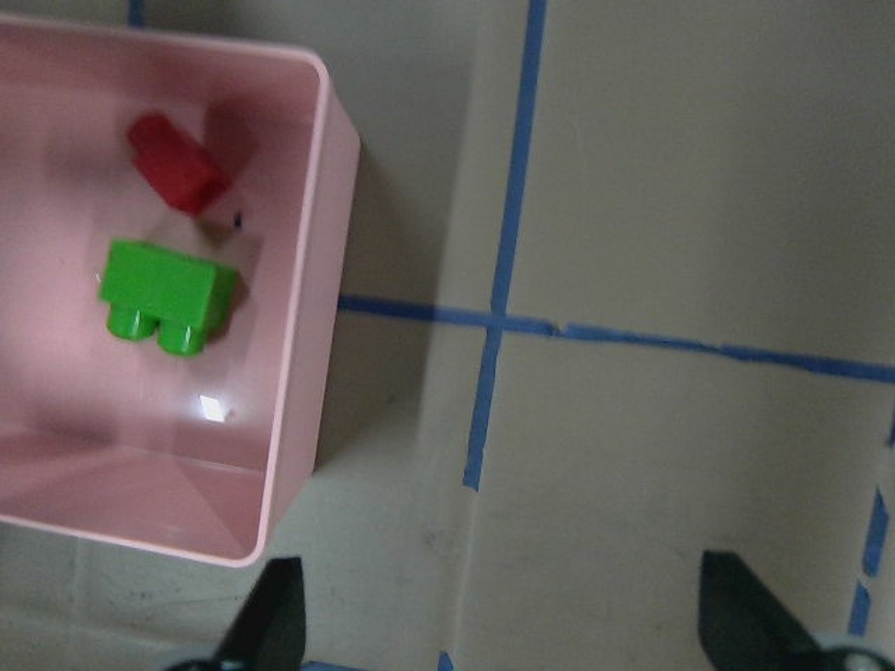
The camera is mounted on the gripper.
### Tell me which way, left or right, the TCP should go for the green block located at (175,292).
Left

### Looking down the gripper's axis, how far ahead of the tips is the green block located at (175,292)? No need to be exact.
22 cm

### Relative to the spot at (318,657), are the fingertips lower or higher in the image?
Higher

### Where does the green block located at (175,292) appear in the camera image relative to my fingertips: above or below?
Above

